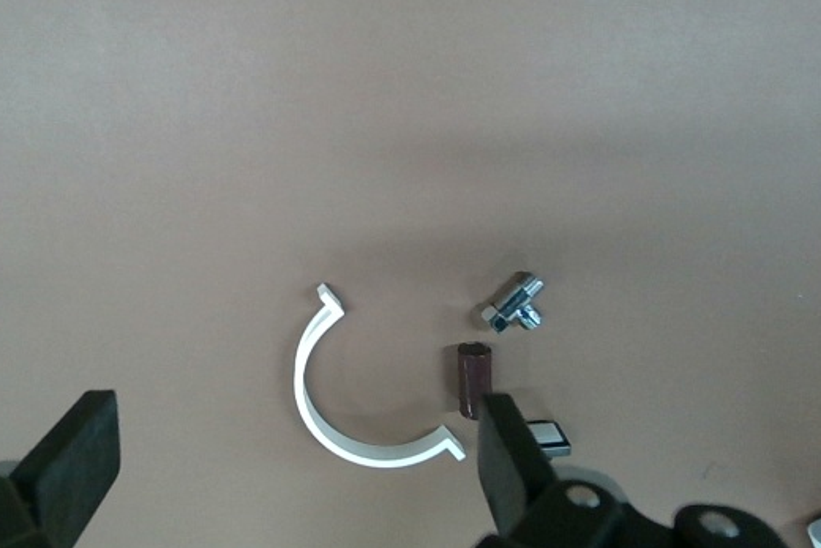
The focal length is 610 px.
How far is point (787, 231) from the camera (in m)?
0.545
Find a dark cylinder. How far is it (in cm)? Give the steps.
Location: (474, 354)
Edges: (475, 343), (475, 419)
Apparent size = 419 − 343 = 76 px
True size ≈ 6.6 cm
Depth = focal length × true size ÷ apparent size = 610 × 6.6 ÷ 76 = 53.0 cm
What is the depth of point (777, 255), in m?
0.548
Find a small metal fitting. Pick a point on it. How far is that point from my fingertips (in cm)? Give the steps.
Where the fingertips would meet: pixel (298, 427), depth ≈ 16.4 cm
Small metal fitting: pixel (512, 307), depth ≈ 52.4 cm
Ahead = object depth − fingertip depth = 52.4 − 16.4 = 36.0 cm
Right of the fingertips ≈ 16.1 cm
Down from the fingertips ≈ 3.3 cm
Total distance = √(ahead² + right² + down²) = √(36.0² + 16.1² + 3.3²) = 39.6 cm
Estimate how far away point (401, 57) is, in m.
0.509
